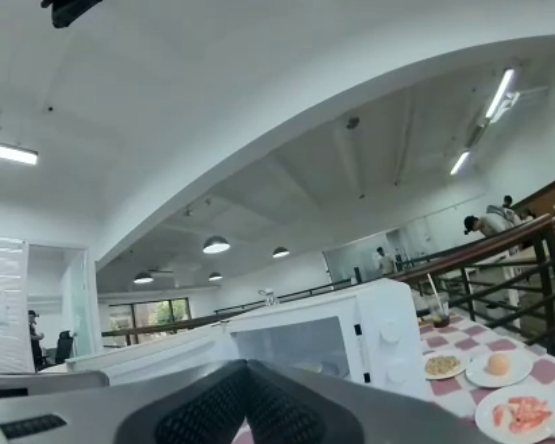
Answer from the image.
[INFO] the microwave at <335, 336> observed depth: 579 millimeters
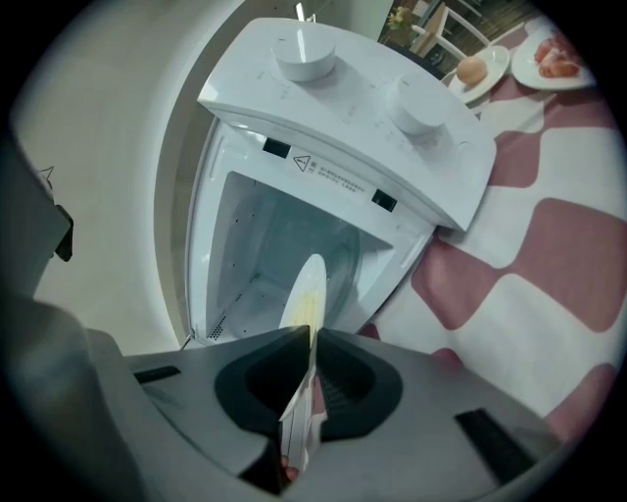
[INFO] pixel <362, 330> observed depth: 183 millimeters
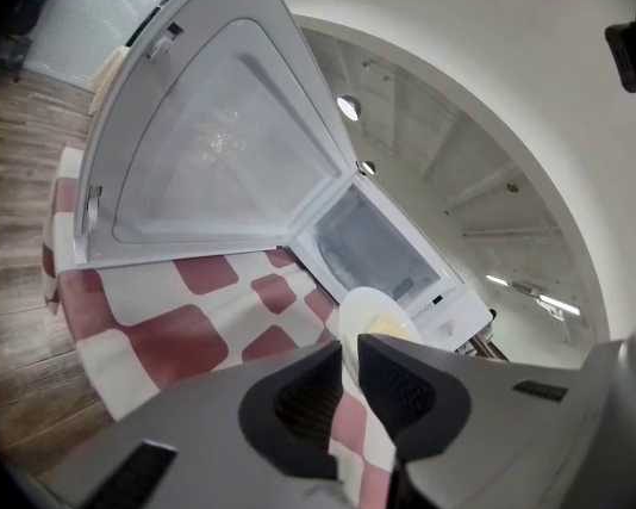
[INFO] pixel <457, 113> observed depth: 1570 millimeters
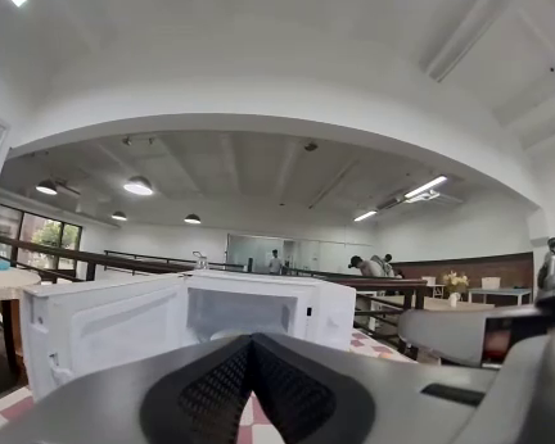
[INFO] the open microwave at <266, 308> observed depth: 653 millimeters
